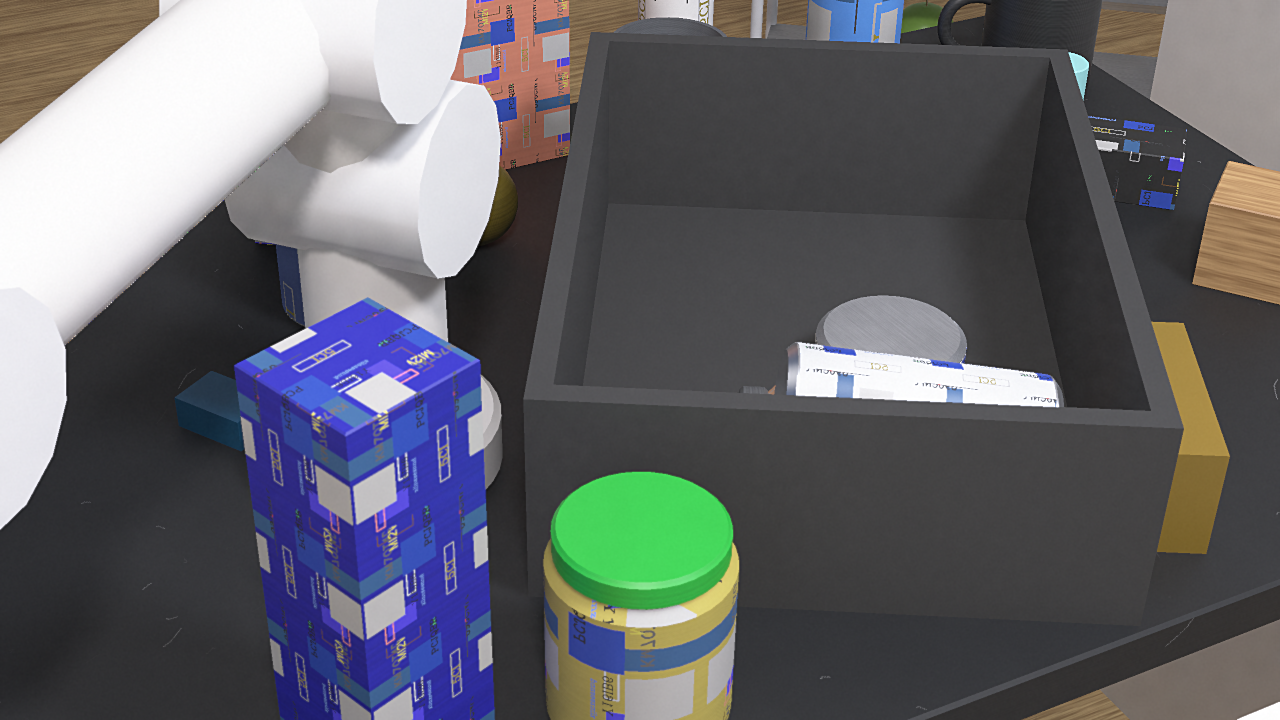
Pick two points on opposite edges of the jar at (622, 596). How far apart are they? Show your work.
True size ~ 8.2 cm
Opposite edges: (544, 596), (736, 596)
Size in pixels = 736 - 544 = 192 px
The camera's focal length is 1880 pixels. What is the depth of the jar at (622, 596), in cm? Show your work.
Distance from the camera = focal length * true size / size in pixels = 1880 * 8.2 / 192 = 80.3 cm
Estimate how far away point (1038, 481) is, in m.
0.871
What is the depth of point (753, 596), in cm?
92.1
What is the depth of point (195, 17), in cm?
76.7
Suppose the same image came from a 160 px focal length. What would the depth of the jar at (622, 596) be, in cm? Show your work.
Distance from the camera = focal length * true size / size in pixels = 160 * 8.2 / 192 = 6.8 cm
